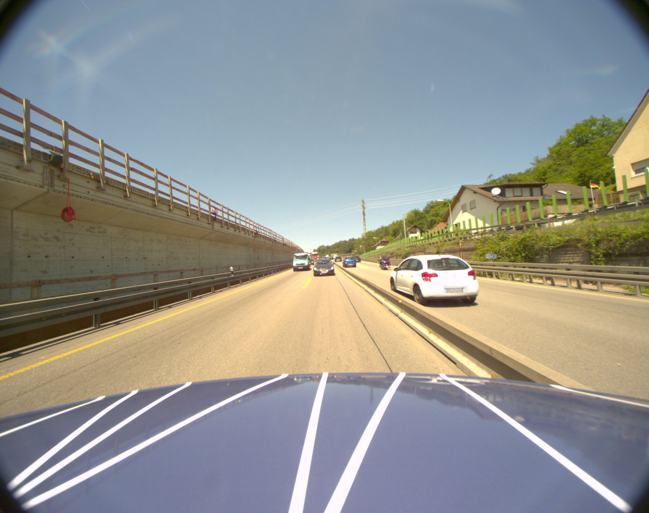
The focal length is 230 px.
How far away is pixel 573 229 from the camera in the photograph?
10.4 meters

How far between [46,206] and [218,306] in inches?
238

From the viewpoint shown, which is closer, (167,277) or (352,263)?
(167,277)

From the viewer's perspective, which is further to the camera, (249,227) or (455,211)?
(455,211)

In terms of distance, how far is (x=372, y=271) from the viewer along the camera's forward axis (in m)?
24.3

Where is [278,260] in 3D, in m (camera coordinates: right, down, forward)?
(-9.34, 0.22, 45.19)

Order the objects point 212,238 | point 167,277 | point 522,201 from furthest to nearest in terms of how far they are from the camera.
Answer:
point 522,201 > point 212,238 > point 167,277

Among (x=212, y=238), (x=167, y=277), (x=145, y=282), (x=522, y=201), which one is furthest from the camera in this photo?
(x=522, y=201)

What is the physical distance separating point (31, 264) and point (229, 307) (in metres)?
6.17

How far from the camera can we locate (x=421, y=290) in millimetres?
6483

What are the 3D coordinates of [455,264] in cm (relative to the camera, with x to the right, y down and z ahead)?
(313, 14, 550)

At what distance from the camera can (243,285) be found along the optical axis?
15.5 meters

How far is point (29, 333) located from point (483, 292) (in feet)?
29.7

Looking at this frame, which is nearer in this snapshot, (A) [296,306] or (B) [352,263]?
(A) [296,306]

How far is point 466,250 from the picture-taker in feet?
57.3

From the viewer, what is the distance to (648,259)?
7.83 meters

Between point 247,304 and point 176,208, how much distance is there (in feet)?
27.6

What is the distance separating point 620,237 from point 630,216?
297cm

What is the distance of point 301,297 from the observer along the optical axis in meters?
9.72

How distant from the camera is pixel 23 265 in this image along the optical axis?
707 centimetres

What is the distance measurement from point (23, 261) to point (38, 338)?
384 centimetres

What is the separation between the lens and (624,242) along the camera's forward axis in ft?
27.4

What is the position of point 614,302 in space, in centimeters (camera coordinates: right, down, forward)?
(883, 134, 698)
